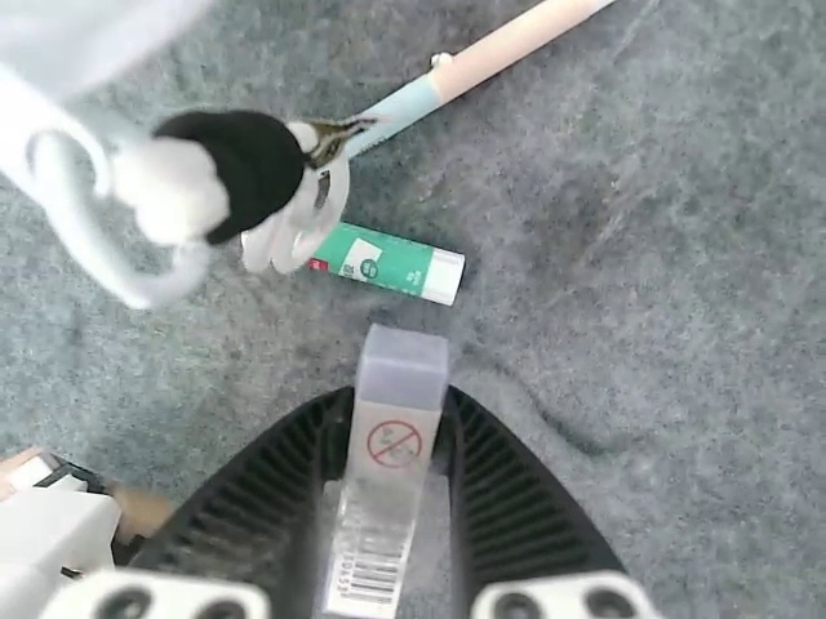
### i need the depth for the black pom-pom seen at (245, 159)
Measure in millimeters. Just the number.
118

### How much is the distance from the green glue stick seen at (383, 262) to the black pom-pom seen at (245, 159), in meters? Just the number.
0.099

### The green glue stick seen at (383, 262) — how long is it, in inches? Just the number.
2.0

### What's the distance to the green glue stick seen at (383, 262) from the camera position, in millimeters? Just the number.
214

